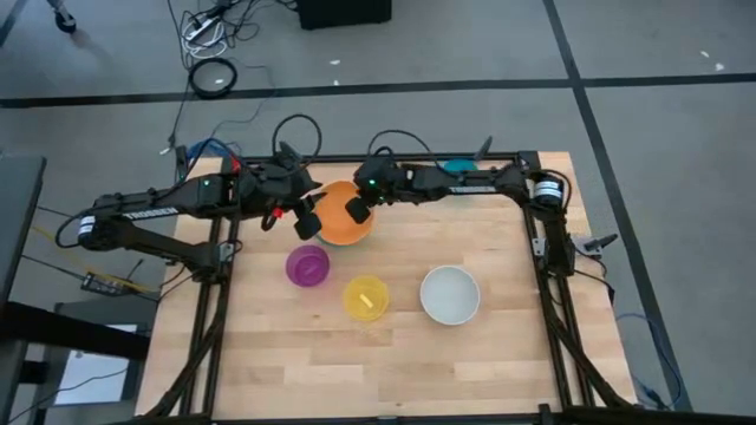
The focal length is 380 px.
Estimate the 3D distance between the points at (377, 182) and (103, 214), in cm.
50.5
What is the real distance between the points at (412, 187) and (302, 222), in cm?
23.9
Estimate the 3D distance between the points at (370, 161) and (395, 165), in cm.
15.1
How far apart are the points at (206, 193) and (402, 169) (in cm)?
40.1
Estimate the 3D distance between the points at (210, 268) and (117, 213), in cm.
29.5
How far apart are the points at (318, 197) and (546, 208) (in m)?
0.457
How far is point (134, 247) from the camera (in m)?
0.770
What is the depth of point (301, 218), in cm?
75.1
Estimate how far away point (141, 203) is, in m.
0.649
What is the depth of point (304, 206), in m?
0.759
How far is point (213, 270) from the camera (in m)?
0.915
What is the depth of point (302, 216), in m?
0.746
